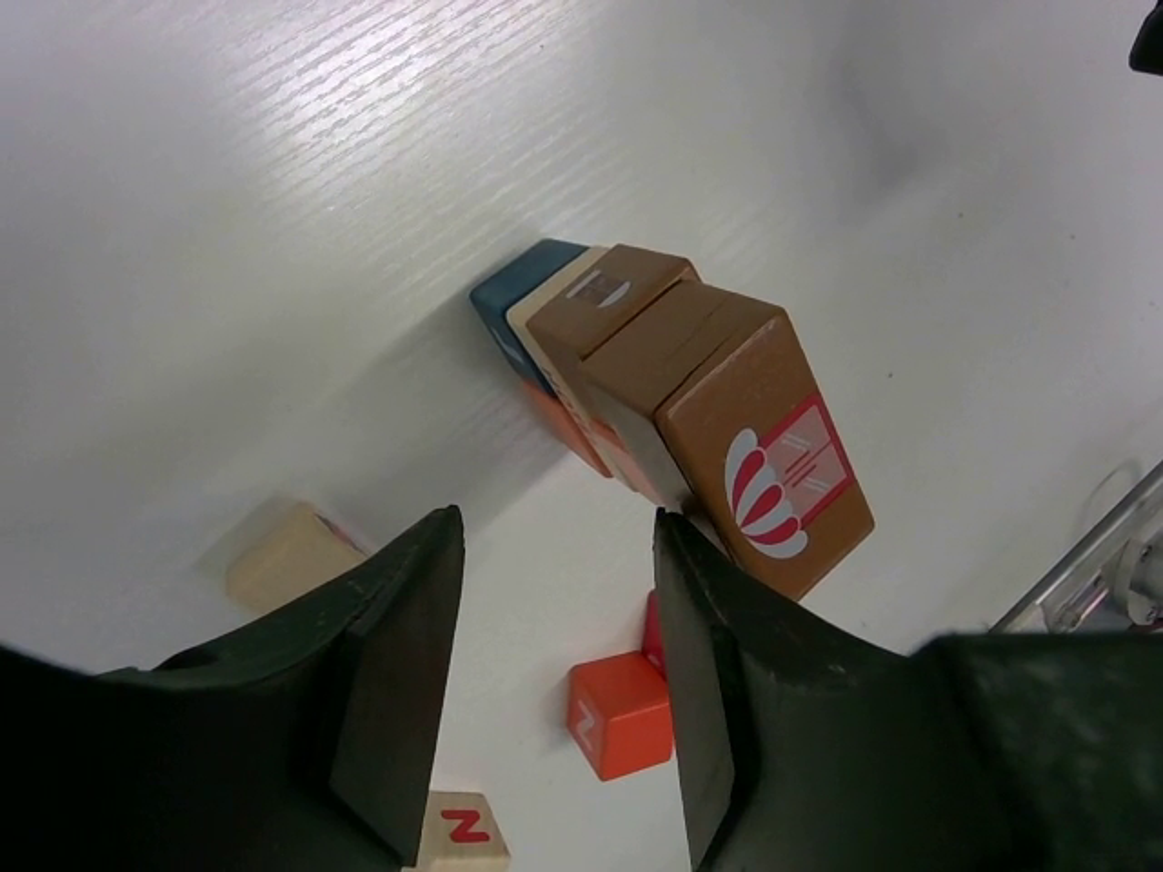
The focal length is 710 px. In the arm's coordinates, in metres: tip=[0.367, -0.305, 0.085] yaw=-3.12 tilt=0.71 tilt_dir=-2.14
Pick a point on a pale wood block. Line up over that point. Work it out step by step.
Pale wood block: pixel (304, 553)
Where the gripper would land: (458, 434)
Gap right in the image ~ -0.048 m
Gap up in the image ~ -0.024 m
Image right, in the arm's axes = (cos(yaw), sin(yaw)) = (cos(-3.12), sin(-3.12)) = (-1.000, -0.022)
Image up, in the arm's axes = (-sin(yaw), cos(yaw)) = (0.022, -1.000)
Move = gap right * image right + gap up * image up = -0.048 * (-1.000, -0.022) + (-0.024) * (0.022, -1.000) = (0.047, 0.025) m
New position = tip + move = (0.367, -0.305) + (0.047, 0.025) = (0.414, -0.280) m
Distance to move = sqrt(0.047**2 + 0.025**2) = 0.053 m
Lined up already (within 0.02 m)? 0.053 >= 0.02, so no
